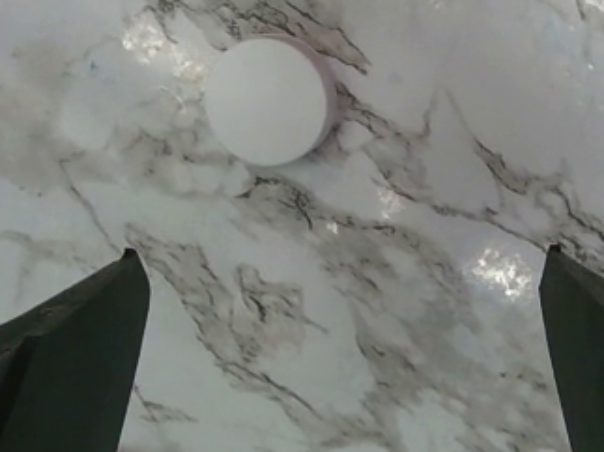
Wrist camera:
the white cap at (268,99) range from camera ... 22.0 cm
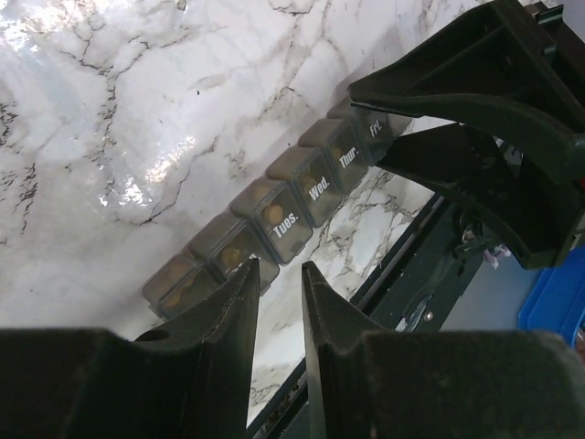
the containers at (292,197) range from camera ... 17.7 cm
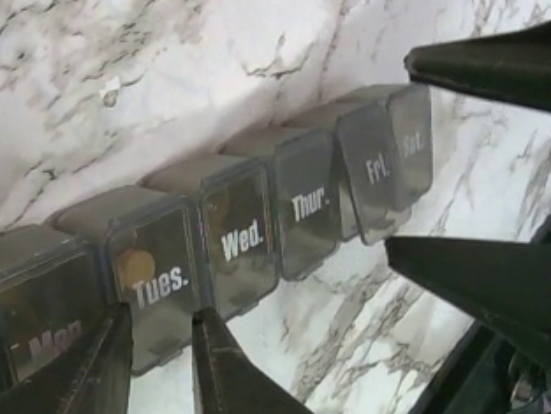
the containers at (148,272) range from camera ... 15.2 cm
